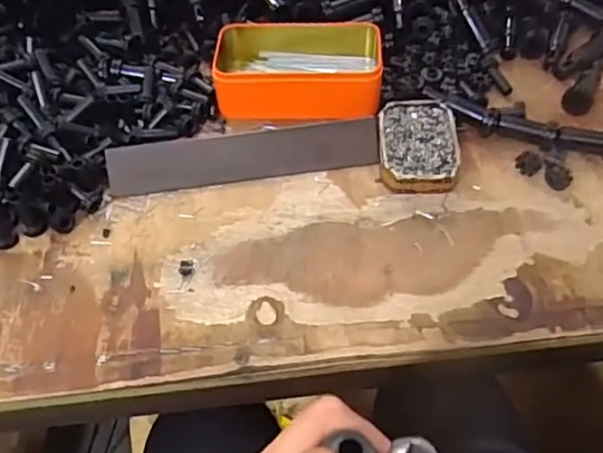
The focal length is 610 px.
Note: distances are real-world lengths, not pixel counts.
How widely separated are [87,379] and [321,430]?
0.774 feet

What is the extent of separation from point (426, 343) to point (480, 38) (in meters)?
0.308

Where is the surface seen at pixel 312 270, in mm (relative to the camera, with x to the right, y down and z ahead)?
(8, 32, 447)

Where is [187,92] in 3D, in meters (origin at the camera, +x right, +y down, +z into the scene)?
(-0.101, -0.118, 0.542)

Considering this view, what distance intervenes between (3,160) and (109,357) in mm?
184

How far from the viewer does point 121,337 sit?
1.360 feet

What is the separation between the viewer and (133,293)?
43.6 centimetres

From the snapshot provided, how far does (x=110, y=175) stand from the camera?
48.7 cm

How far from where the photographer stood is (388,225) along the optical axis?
46.5cm

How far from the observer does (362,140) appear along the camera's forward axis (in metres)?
0.508

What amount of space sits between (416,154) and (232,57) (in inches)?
7.77

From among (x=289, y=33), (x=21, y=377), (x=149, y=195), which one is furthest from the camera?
(x=289, y=33)

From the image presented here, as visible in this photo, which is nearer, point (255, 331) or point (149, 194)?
point (255, 331)

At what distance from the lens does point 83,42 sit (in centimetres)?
57.8

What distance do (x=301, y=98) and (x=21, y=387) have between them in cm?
30.8

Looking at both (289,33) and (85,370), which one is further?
(289,33)

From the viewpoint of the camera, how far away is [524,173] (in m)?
0.486

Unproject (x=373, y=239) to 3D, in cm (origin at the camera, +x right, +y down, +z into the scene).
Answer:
(5.4, 1.0, 46.0)

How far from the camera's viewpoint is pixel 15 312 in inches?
16.88

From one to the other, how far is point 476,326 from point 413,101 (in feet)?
0.663

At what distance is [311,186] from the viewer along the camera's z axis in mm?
490

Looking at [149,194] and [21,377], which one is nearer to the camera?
[21,377]

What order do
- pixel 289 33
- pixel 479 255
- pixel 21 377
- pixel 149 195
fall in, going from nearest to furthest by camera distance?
pixel 21 377 < pixel 479 255 < pixel 149 195 < pixel 289 33
